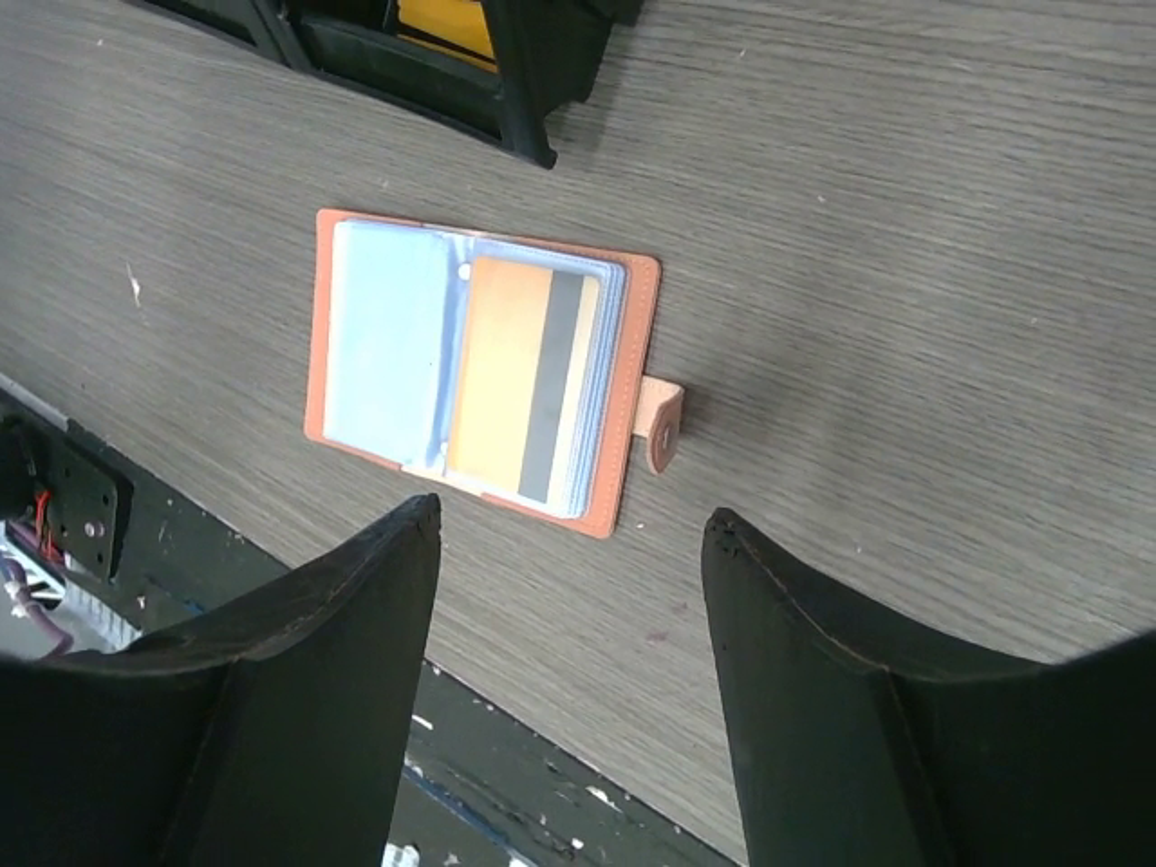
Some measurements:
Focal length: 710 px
- gripper opening for the wallet seen at (475, 356): 99 mm
- depth to the wallet seen at (475, 356): 273 mm
